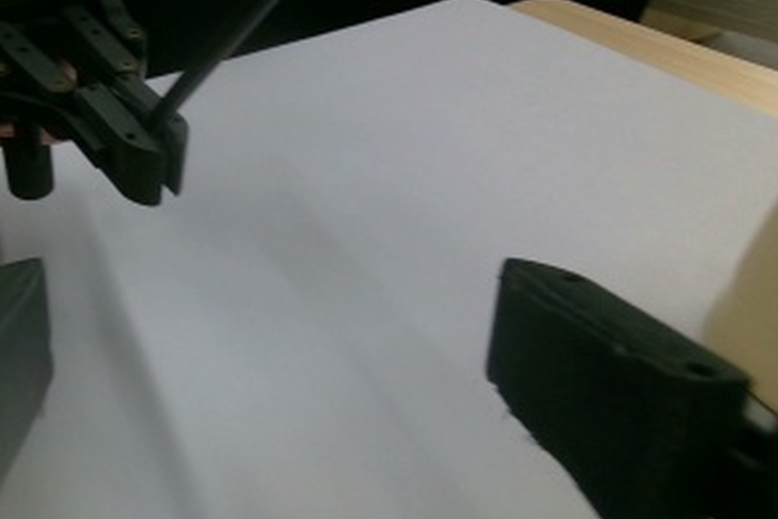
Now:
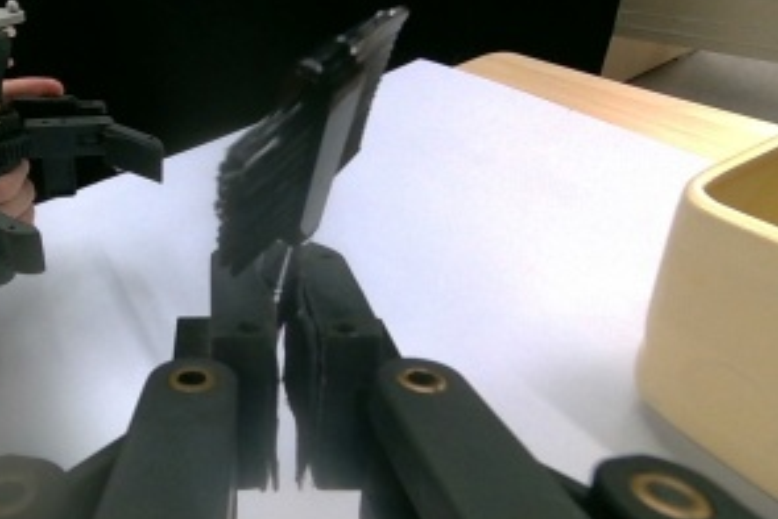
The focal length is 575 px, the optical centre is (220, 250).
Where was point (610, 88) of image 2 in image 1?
[670, 44]
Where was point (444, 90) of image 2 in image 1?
[494, 28]
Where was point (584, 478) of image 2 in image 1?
hidden
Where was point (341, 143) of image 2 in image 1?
moved
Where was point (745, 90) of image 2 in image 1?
hidden
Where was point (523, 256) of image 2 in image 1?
[580, 205]
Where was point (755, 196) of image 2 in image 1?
out of view
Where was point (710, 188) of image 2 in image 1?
out of view
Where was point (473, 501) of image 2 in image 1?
on the gripper
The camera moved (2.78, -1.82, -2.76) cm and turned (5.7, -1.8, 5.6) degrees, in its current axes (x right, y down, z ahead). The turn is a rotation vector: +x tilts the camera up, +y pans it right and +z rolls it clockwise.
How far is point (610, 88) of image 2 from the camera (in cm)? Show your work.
Match in image 1: (670, 44)
Lens distortion: small
Without the rotation = (670, 44) rotated by (-5.7, 1.8, -5.6) degrees = (664, 59)
Disparity in x = 664 − 610 = 54 px
Pixels from centre = 664 − 220 = 444 px
Depth = (focal length × move right − pixels from centre × move ahead) / disparity = (575 × 2.78 − 444 × (-2.76)) / 54 = (1598.5 − (-1225.44)) / 54 = 2823.94 / 54 = 52.3 cm
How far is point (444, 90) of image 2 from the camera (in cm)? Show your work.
Match in image 1: (494, 28)
Lens distortion: small
Without the rotation = (494, 28) rotated by (-5.7, 1.8, -5.6) degrees = (487, 63)
Disparity in x = 487 − 444 = 43 px
Pixels from centre = 487 − 220 = 267 px
Depth = (focal length × move right − pixels from centre × move ahead) / disparity = (575 × 2.78 − 267 × (-2.76)) / 43 = (1598.5 − (-736.92)) / 43 = 2335.42 / 43 = 54.3 cm
